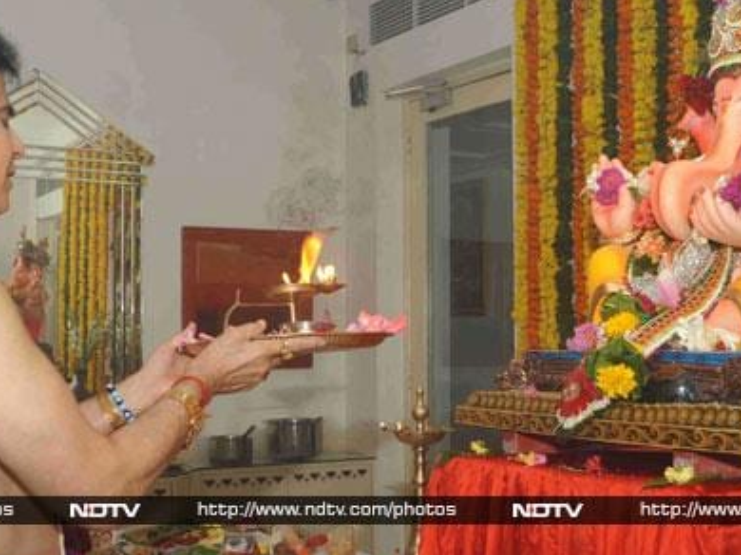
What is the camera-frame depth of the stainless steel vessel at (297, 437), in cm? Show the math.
Edge pixels: (266, 439), (322, 439)
True size parallel to the image plane ~ 32.8 cm
Size in pixels = 322 - 266 = 56 px
Focal length ~ 1110 px
Depth = focal length * true size / size in pixels = 1110 * 32.8 / 56 = 650.1 cm
